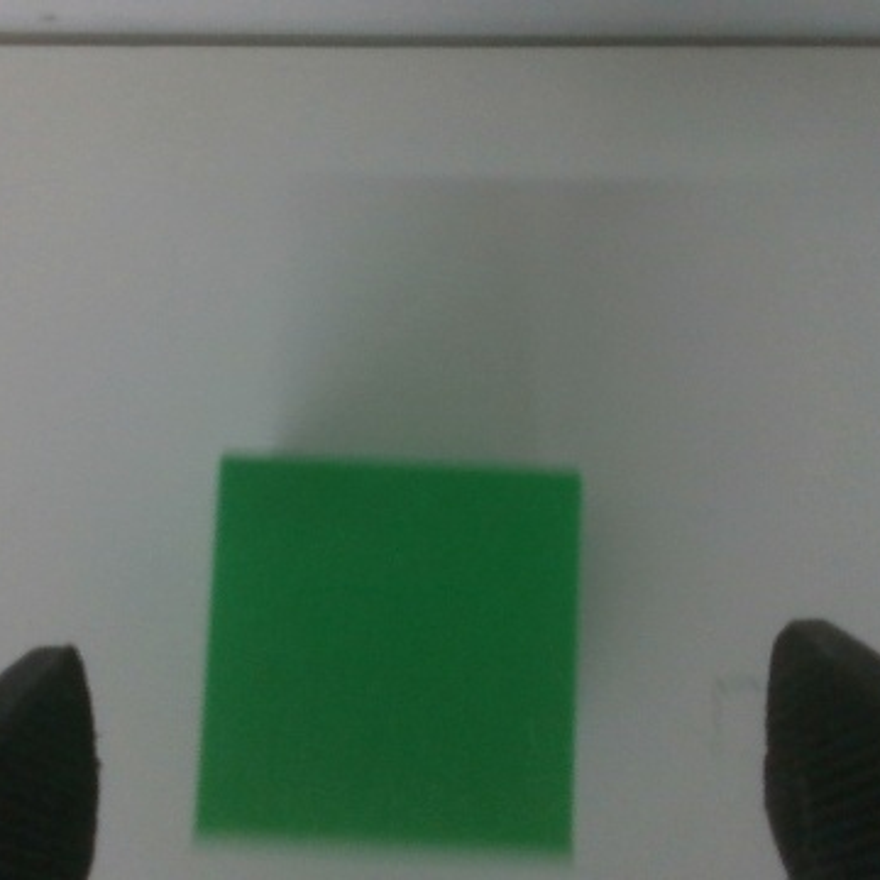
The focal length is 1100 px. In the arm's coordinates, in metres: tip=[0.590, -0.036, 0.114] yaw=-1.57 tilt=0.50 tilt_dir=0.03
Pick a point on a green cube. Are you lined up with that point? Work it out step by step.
Green cube: at (392, 649)
Where the gripper would land: (447, 682)
Error right in the image: about -0.007 m
Error up in the image: about 0.005 m
Image right, in the arm's axes = (cos(yaw), sin(yaw)) = (cos(-1.57), sin(-1.57)) = (0.001, -1.000)
Image up, in the arm's axes = (-sin(yaw), cos(yaw)) = (1.000, 0.001)
Move = error right * image right + error up * image up = -0.007 * (0.001, -1.000) + 0.005 * (1.000, 0.001) = (0.005, 0.007) m
Target = tip + move = (0.590, -0.036) + (0.005, 0.007) = (0.595, -0.029) m
Length of the move = sqrt(0.005^2 + 0.007^2) = 0.009 m
Lined up (within 0.02 m)? 0.009 < 0.02, so yes
